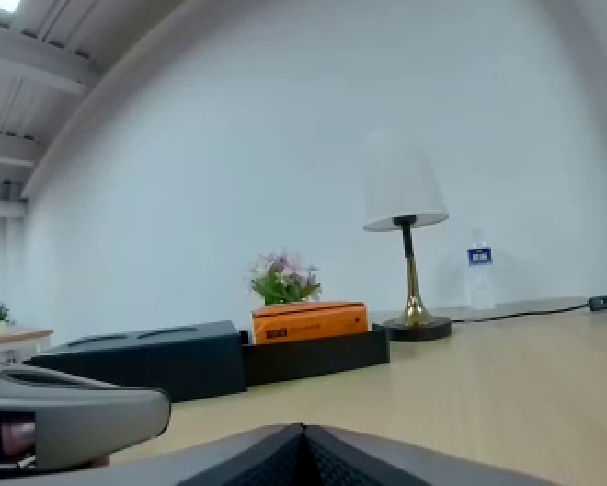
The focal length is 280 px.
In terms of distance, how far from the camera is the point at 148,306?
1.281 m

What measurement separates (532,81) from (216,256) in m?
1.289

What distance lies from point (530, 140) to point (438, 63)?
39.2cm

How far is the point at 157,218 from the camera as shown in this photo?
50.70 inches

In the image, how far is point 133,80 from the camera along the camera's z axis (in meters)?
1.597

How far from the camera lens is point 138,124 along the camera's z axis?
4.819 feet

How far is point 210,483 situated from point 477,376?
286mm

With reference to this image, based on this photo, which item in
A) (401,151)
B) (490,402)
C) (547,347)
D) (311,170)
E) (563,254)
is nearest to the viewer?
(490,402)

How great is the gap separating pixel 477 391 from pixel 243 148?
3.667 ft

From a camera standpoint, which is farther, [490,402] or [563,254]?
[563,254]

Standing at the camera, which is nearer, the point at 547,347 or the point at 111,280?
the point at 547,347

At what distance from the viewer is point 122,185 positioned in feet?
4.829

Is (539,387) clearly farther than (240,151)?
No

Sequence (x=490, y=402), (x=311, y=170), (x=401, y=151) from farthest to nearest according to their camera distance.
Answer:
1. (x=311, y=170)
2. (x=401, y=151)
3. (x=490, y=402)

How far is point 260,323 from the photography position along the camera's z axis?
32.6 cm

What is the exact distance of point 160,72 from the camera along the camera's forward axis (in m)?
1.456

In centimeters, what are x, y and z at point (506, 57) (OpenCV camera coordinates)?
(64.4, -63.3, 71.9)

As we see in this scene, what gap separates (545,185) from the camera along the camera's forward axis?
0.656 metres

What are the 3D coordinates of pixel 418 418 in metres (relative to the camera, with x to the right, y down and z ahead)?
(0.090, 0.135, 0.179)

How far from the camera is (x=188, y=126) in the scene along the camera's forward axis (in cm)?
126.6

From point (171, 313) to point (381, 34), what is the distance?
1442 mm

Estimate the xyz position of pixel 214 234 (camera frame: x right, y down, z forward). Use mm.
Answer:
(-366, -39, 1127)

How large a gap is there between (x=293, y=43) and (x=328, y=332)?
1209 millimetres
